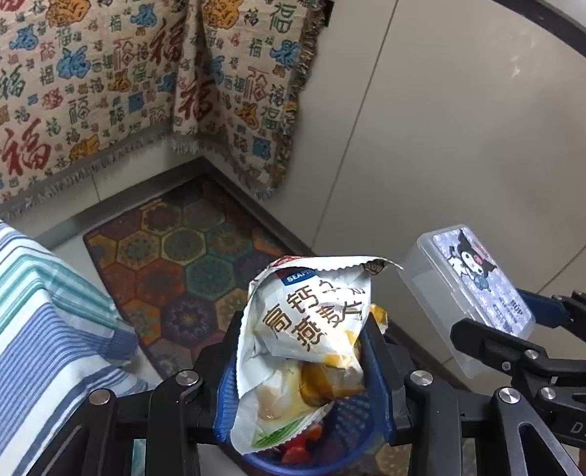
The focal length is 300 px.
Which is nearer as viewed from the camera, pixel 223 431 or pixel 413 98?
pixel 223 431

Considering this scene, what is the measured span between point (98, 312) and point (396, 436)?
0.332 meters

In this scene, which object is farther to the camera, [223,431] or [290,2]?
[290,2]

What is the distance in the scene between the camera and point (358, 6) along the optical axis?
1.160 feet

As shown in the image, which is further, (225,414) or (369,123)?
(369,123)

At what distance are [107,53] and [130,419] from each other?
25.15 inches

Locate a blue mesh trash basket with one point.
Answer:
[334, 453]

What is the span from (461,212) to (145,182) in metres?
0.788

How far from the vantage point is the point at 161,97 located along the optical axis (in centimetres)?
61.5

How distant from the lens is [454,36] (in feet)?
0.954

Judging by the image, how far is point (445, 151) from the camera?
392 millimetres

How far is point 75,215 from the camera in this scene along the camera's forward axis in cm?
66.3

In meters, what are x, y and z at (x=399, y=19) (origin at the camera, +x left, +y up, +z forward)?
(-0.148, 0.309, 0.326)

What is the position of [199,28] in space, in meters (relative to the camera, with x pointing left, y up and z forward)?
(0.195, 0.430, 0.494)

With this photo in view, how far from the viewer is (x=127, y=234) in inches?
30.45

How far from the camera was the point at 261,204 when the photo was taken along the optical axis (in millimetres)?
769

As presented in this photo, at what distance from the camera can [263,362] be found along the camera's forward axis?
9.7 centimetres

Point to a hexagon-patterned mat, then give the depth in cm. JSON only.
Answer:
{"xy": [187, 271], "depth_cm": 74.1}

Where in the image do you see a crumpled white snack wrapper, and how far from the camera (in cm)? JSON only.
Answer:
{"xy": [305, 335], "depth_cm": 9.2}

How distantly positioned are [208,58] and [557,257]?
72.6 cm
